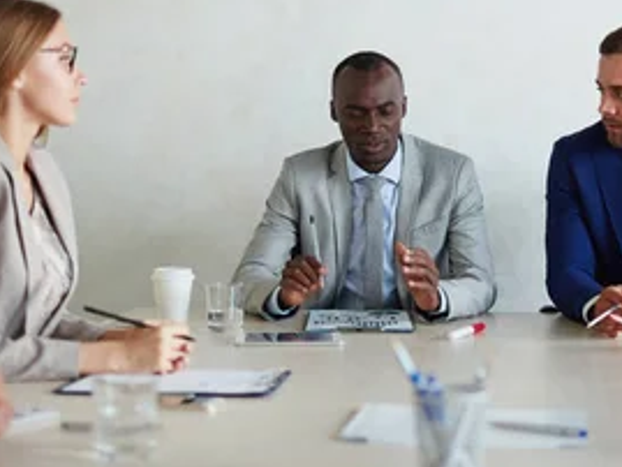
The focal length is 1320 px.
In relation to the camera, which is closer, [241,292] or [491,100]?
[241,292]

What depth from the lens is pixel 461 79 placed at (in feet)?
14.0

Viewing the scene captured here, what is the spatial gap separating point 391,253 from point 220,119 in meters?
1.05

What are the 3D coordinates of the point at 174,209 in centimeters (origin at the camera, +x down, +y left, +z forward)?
(-8, 45, 444)

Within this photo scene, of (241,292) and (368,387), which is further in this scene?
(241,292)

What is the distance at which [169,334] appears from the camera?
7.57ft

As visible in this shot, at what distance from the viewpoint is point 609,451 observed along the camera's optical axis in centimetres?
178

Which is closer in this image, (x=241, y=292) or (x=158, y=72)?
(x=241, y=292)

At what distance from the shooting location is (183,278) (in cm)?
283

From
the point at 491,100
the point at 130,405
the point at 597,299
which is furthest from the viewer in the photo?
the point at 491,100

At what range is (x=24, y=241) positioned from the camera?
8.02 ft

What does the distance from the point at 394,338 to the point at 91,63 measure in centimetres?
201

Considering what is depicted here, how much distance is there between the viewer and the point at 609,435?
187 centimetres

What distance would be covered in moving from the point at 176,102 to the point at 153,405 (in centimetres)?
269

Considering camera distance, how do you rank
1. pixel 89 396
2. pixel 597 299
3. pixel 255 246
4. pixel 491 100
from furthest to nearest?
pixel 491 100
pixel 255 246
pixel 597 299
pixel 89 396

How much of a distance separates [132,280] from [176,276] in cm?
171

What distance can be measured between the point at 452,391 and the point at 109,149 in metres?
3.05

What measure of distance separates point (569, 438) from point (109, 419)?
63 cm

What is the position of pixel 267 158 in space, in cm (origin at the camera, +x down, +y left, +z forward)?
(-25, 14, 438)

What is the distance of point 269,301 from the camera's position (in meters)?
3.09

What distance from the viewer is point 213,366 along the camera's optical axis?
2434 mm

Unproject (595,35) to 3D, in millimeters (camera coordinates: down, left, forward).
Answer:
(-645, -928, 4212)

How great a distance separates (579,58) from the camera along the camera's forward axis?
13.9 feet
